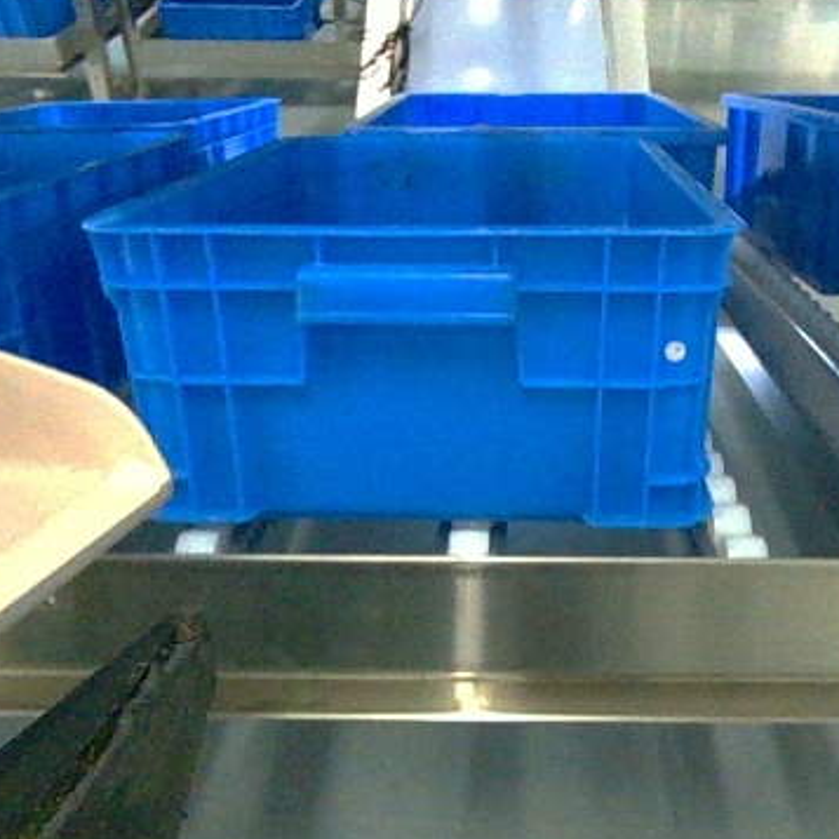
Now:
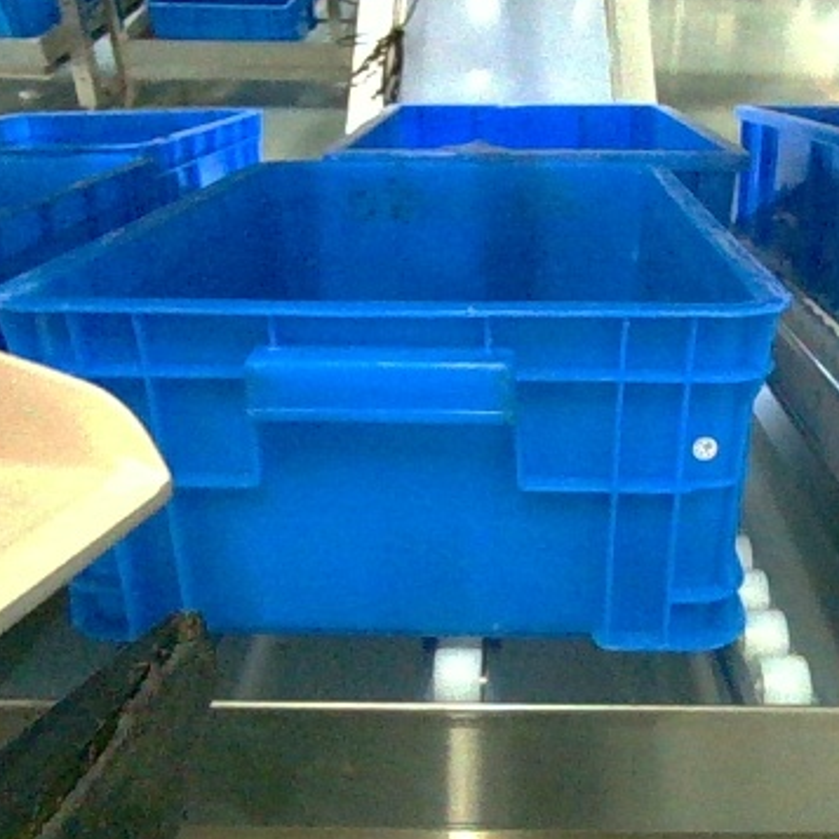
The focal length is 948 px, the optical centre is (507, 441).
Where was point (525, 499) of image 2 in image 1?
[525, 394]
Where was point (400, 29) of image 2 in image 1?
[407, 25]
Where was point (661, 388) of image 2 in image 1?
[638, 298]
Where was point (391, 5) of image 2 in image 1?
[398, 2]
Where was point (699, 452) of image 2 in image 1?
[670, 354]
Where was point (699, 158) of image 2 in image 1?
[683, 133]
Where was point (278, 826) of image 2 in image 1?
[319, 668]
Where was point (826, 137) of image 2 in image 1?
[801, 116]
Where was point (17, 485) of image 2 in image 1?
moved
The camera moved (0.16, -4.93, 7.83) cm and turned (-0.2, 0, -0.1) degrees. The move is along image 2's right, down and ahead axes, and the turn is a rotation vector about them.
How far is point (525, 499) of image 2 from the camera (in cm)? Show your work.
Match in image 1: (525, 394)
Lens distortion: small
With the camera's turn undone = (525, 394) rotated by (0.2, 0, 0.1) degrees = (525, 391)
Disparity in y = 391 − 499 = -108 px
Pixels from centre = 391 − 441 = -50 px
Depth = (focal length × move down − pixels from centre × move ahead) / disparity = (948 × (-4.93) − (-50) × 7.83) / (-108) = (-4673.64 − (-391.5)) / (-108) = -4282.14 / (-108) = 39.6 cm
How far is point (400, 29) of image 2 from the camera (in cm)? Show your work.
Match in image 1: (407, 25)
Lens distortion: small
With the camera's turn undone = (407, 25) rotated by (0.2, 0, 0.1) degrees = (408, 21)
Disparity in x = 408 − 400 = 8 px, too small to triangulate
Depth by eye ≈ 144.2 cm
